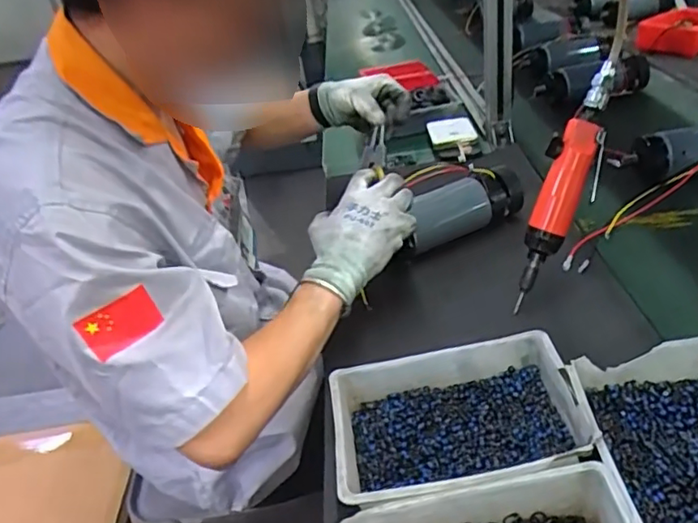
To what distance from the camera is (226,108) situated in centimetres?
66.2

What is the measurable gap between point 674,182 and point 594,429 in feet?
1.722

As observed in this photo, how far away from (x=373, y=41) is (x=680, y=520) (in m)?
1.689

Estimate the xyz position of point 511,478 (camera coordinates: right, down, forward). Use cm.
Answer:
(11.9, 15.9, 41.9)

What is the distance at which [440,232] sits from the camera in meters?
0.797

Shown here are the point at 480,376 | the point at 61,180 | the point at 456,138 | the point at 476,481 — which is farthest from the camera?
the point at 456,138

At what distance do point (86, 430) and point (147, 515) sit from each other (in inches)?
33.08

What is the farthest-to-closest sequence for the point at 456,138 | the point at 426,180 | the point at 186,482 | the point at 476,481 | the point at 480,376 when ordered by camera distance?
1. the point at 456,138
2. the point at 426,180
3. the point at 186,482
4. the point at 480,376
5. the point at 476,481

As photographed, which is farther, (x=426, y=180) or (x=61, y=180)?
(x=426, y=180)

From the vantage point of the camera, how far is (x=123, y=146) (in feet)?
1.804

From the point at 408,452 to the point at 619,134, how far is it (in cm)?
84.6

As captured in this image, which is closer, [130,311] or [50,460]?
[130,311]

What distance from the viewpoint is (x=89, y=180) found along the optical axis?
0.491m

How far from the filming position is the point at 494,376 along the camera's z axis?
21.66 inches

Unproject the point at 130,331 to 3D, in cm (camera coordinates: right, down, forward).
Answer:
(-18.0, 5.8, 49.7)

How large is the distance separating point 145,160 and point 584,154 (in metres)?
0.441

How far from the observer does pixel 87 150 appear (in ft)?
1.689

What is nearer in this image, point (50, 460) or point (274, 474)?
point (274, 474)

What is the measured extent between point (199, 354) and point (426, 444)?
8.24 inches

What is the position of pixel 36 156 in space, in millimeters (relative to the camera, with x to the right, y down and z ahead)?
(-249, -84, 485)

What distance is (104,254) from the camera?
1.573 ft

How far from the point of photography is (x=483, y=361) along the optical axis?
0.550 m

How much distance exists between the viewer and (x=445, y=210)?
78.6 cm
